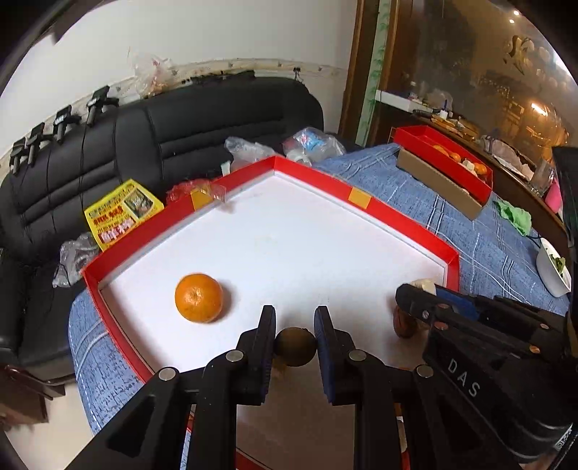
Input: Can the camera see the red tray right now? (Y/N)
Output: Y.
Input: The brown date at column 405, row 322 is how far from the camera in inches? Leave out the unit.
Output: 6
Input: At what distance from the camera does point column 468, row 237 appear in inches? Leave out the unit.
Output: 10
Input: Distance of point column 228, row 212 from camera < 4 inches? (Y/N)
Output: N.
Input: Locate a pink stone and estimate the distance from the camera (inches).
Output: No pink stone in view.
Input: Point to an orange, then give the depth in inches.
Output: column 199, row 297, 5 inches
Input: Looking from the camera, how much further away is point column 411, row 271 than the dark round fruit at column 295, row 346 in inches? Leave out the unit.
Output: 4
